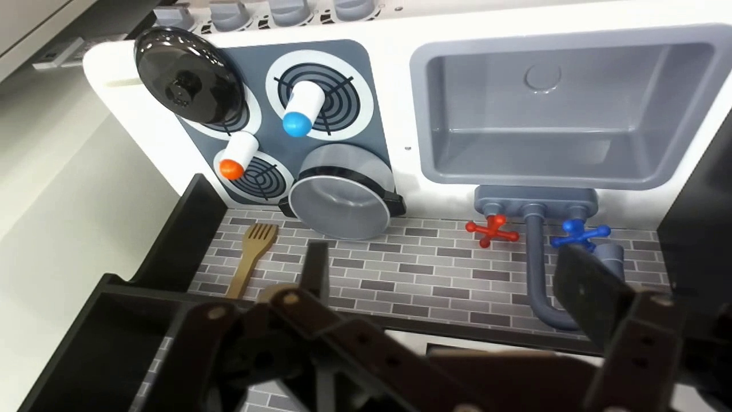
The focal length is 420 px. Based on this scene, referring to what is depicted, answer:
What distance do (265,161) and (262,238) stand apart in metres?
0.119

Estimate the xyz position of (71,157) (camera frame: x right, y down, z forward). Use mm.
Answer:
(-525, -91, 749)

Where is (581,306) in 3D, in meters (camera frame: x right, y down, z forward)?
(0.073, 0.033, 0.142)

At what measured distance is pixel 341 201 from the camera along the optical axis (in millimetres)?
575

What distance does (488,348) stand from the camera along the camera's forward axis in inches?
13.29

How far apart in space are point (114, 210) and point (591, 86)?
2.770ft

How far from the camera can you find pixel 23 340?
68.2cm

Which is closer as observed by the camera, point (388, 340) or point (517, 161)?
point (388, 340)

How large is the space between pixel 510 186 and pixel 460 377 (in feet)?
1.423

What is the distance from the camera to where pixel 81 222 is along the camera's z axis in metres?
0.769

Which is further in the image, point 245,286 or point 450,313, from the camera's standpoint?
point 245,286

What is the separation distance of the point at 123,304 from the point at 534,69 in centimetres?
52.2

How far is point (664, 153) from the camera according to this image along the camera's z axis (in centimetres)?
41.5

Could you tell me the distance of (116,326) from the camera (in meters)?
0.475

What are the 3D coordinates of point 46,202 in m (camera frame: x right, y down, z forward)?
(-0.539, -0.008, 0.708)

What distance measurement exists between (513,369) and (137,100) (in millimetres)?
558

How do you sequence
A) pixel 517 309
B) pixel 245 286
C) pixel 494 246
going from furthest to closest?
pixel 245 286 > pixel 494 246 > pixel 517 309

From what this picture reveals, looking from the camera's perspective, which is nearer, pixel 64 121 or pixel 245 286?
pixel 245 286

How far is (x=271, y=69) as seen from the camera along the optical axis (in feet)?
1.433

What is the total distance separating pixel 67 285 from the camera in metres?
0.749

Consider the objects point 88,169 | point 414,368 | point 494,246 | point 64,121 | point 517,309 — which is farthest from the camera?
point 64,121

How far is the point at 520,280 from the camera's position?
1.640 ft

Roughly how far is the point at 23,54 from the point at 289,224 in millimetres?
612
